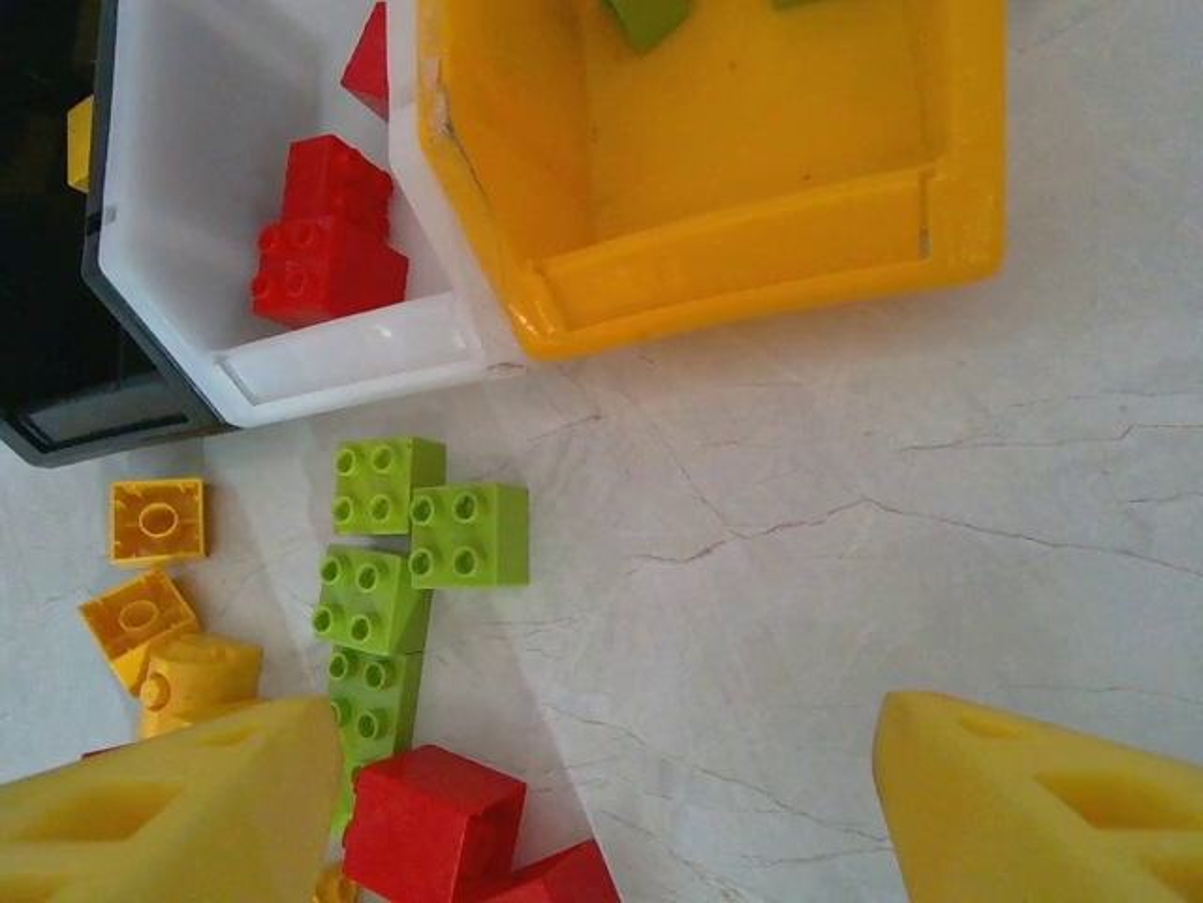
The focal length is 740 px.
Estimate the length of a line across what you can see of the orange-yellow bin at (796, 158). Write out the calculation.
True size ≈ 12.3 cm
Edge pixels: (440, 178), (1002, 178)
Size in the image = 1002 - 440 = 562 px
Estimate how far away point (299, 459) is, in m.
0.28
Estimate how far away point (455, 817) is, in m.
0.20
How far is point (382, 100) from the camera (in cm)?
24.5
